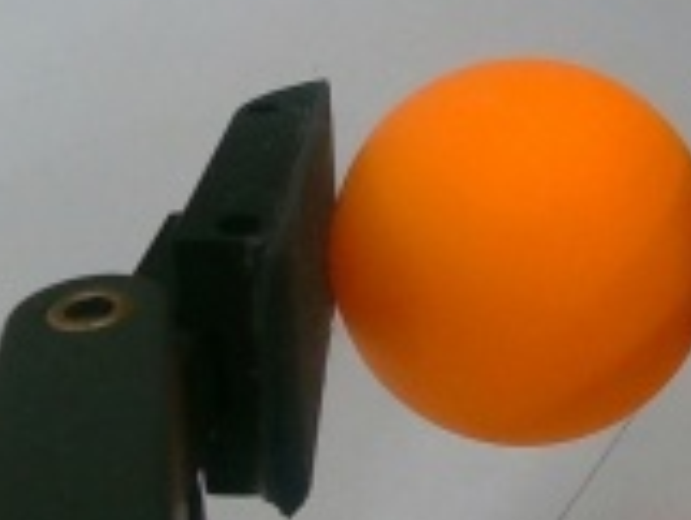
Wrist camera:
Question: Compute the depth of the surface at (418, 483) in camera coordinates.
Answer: 20.6 cm

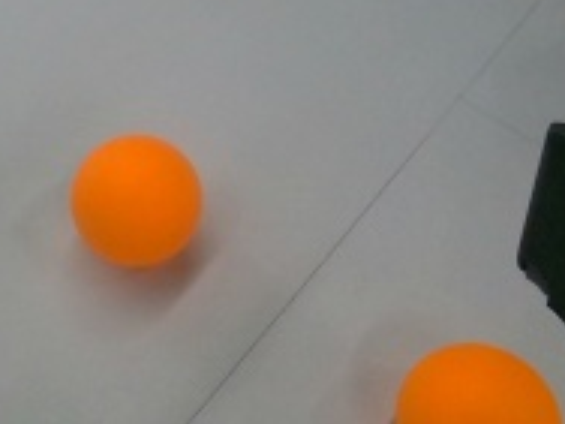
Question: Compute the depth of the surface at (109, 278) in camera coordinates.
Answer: 20.3 cm

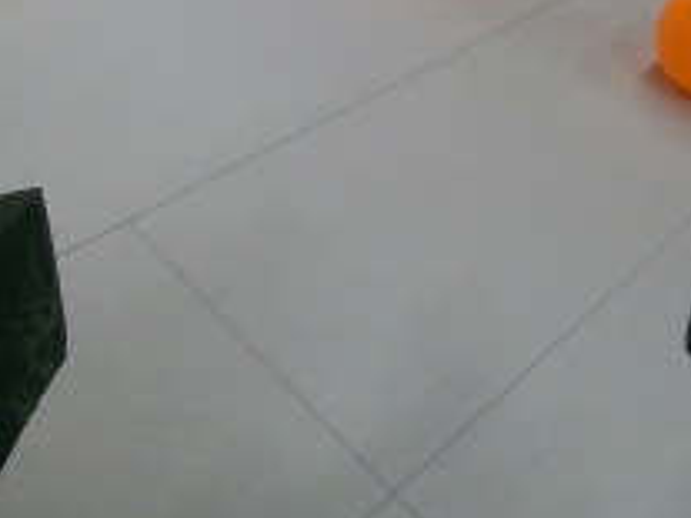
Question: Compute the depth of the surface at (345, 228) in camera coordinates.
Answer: 18.5 cm

